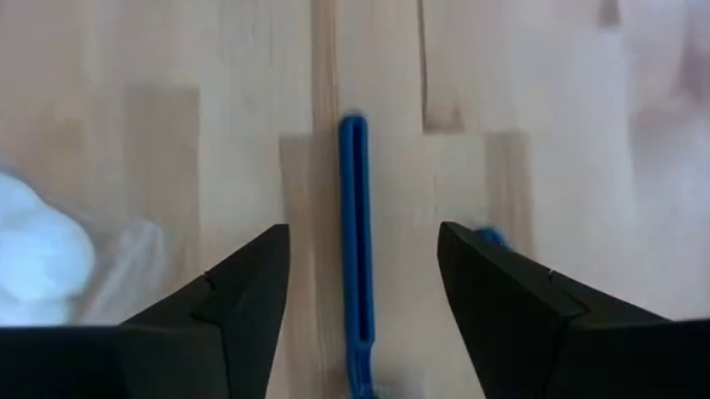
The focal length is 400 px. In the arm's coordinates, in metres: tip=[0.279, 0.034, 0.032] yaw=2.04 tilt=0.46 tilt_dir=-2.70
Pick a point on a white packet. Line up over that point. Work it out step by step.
White packet: pixel (9, 253)
Going straight down, the gripper lands at: (361, 236)
Offset right in the picture ≈ -0.114 m
Offset up in the picture ≈ -0.005 m
Picture right, in the arm's axes = (cos(yaw), sin(yaw)) = (cos(2.04), sin(2.04)) = (-0.452, 0.892)
Picture up, in the arm's axes = (-sin(yaw), cos(yaw)) = (-0.892, -0.452)
Move = offset right × picture right + offset up × picture up = -0.114 × (-0.452, 0.892) + (-0.005) × (-0.892, -0.452) = (0.056, -0.099) m
Goal = tip + move = (0.279, 0.034) + (0.056, -0.099) = (0.335, -0.065) m
Length of the move = √(0.056² + (-0.099)²) = 0.114 m
Already lined up (within 0.02 m)? 0.114 ≥ 0.02, so no
